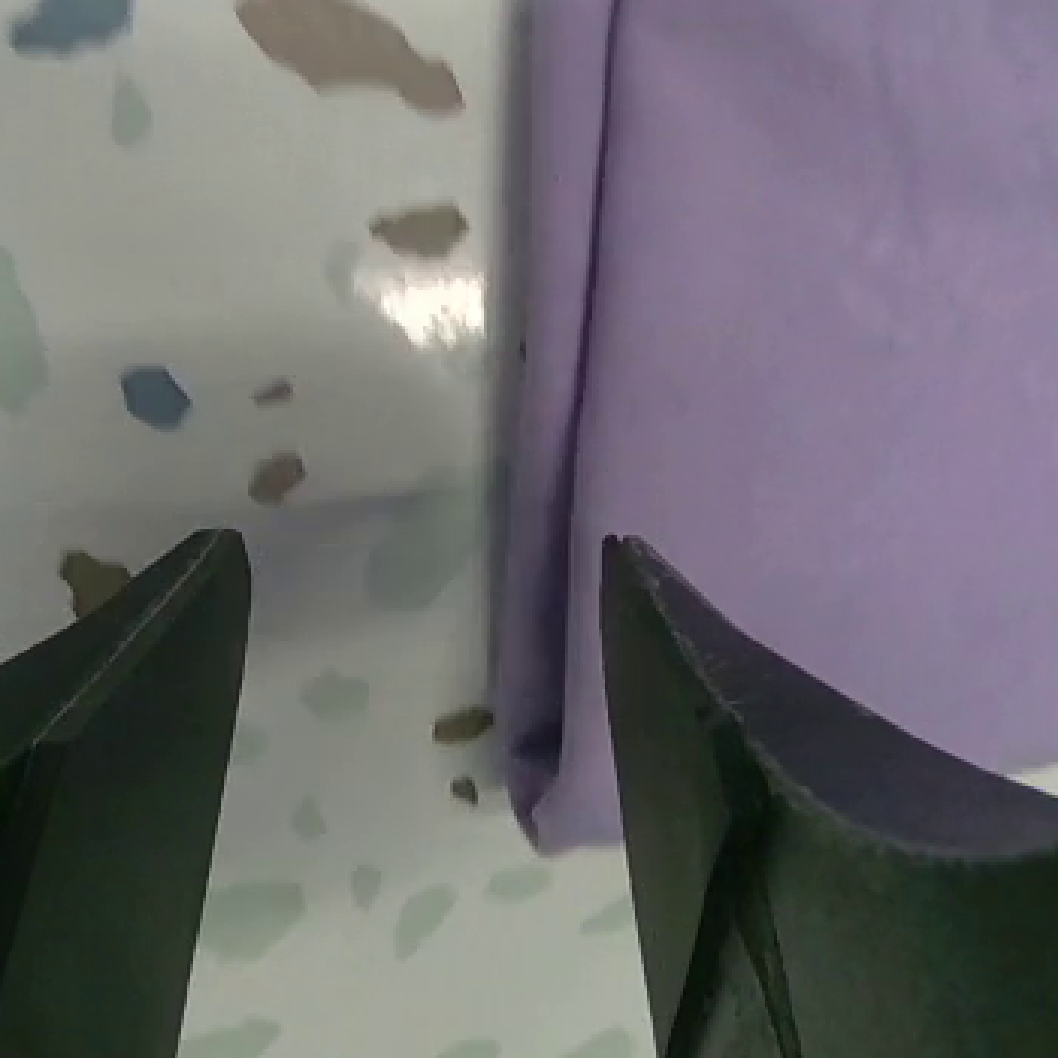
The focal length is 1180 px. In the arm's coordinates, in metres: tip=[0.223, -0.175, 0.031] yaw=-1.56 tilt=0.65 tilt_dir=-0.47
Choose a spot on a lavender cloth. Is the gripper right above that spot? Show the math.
Lavender cloth: pixel (980, 303)
Going straight down, the gripper lands at: (372, 487)
Gap right in the image ≈ 0.107 m
Gap up in the image ≈ 0.019 m
Image right, in the arm's axes = (cos(yaw), sin(yaw)) = (cos(-1.56), sin(-1.56)) = (0.011, -1.000)
Image up, in the arm's axes = (-sin(yaw), cos(yaw)) = (1.000, 0.011)
Move = gap right * image right + gap up * image up = 0.107 * (0.011, -1.000) + 0.019 * (1.000, 0.011) = (0.020, -0.107) m
Goal = tip + move = (0.223, -0.175) + (0.020, -0.107) = (0.243, -0.282) m
Length of the move = sqrt(0.020^2 + (-0.107)^2) = 0.109 m
Lined up (within 0.02 m)? 0.109 >= 0.02, so no
